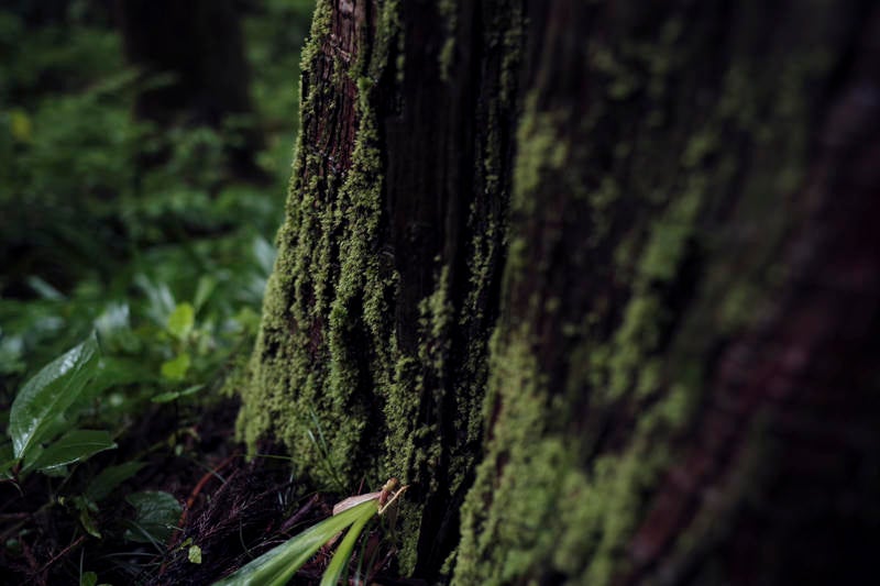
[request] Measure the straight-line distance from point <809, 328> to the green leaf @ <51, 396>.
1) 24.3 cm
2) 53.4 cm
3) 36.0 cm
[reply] 2)
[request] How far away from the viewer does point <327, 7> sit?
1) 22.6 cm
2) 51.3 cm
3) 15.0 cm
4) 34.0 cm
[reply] 2)
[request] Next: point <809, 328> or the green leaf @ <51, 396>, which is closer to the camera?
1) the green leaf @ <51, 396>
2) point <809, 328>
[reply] 2)
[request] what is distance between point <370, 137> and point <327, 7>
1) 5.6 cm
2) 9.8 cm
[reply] 2)
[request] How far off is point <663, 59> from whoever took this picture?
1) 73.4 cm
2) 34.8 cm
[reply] 2)
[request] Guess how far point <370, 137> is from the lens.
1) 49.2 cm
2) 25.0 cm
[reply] 1)
